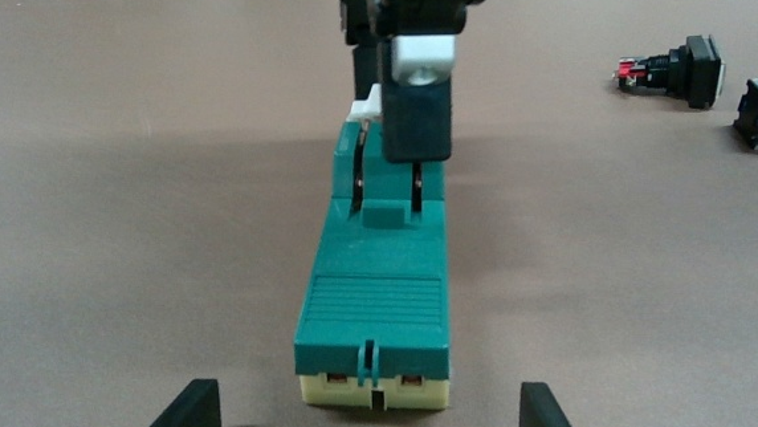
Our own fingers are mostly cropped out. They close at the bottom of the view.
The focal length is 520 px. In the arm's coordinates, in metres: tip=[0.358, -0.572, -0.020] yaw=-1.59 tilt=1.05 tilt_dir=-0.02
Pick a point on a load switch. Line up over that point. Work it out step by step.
Load switch: at (370, 292)
Going straight down, the gripper lands at: (369, 413)
Gap right in the image ≈ 0.002 m
Gap up in the image ≈ 0.015 m
Image right, in the arm's axes = (cos(yaw), sin(yaw)) = (cos(-1.59), sin(-1.59)) = (-0.019, -1.000)
Image up, in the arm's axes = (-sin(yaw), cos(yaw)) = (1.000, -0.019)
Move = gap right × image right + gap up × image up = 0.002 × (-0.019, -1.000) + 0.015 × (1.000, -0.019) = (0.015, -0.002) m
Target = tip + move = (0.358, -0.572) + (0.015, -0.002) = (0.373, -0.574) m
Distance to move = √(0.015² + (-0.002)²) = 0.015 m
Lined up to begin with (within 0.02 m)? 0.015 < 0.02, so yes
